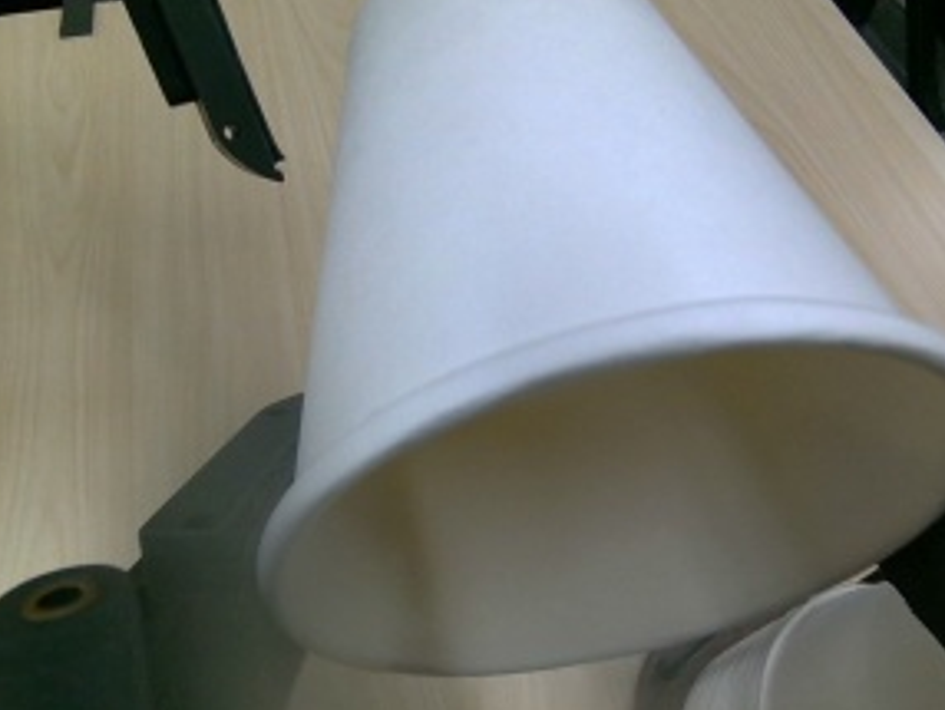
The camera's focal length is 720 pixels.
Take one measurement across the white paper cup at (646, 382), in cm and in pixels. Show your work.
Physical size: about 7.3 cm
Edge pixels: (597, 656), (703, 71)
Size in pixels = sqrt((703 - 597)^2 + (656 - 71)^2) = 595 px
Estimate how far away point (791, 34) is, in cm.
50.7
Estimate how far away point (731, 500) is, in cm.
9.4
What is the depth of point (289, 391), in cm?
35.2
